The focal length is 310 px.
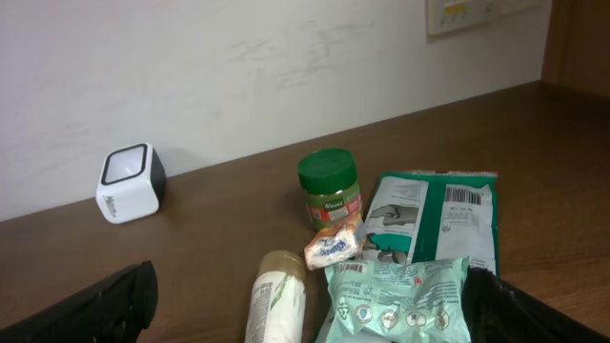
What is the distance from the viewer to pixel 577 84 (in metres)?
0.566

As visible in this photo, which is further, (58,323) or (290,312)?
(290,312)

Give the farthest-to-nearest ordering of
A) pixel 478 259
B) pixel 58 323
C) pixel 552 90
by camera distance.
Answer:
pixel 552 90, pixel 478 259, pixel 58 323

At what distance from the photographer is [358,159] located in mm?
517

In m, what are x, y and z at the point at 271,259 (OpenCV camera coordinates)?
(-0.029, 0.083, 0.289)

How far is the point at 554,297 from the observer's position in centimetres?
24.7

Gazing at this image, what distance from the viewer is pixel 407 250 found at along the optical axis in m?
0.305

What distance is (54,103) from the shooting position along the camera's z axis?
0.543 meters

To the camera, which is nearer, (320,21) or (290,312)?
(290,312)

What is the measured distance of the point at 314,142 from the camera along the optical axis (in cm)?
61.9

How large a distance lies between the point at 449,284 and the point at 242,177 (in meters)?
0.404

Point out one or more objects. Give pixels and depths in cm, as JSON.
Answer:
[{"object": "white scanner", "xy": [131, 183], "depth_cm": 49.0}, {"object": "green-lidded jar", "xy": [330, 191], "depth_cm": 33.5}, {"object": "small sachet", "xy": [333, 245], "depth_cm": 27.6}, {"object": "green packet", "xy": [434, 224], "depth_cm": 32.8}, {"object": "pale green pouch", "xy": [396, 295], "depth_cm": 23.9}]

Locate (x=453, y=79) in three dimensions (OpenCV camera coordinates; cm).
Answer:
(29.7, -17.9, 60.6)

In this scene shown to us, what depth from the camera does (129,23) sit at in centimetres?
49.9

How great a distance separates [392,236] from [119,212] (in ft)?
1.404

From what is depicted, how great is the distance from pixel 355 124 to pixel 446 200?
1.009 ft

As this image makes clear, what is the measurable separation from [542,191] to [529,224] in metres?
0.067

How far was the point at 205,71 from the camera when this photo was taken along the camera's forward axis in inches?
21.52
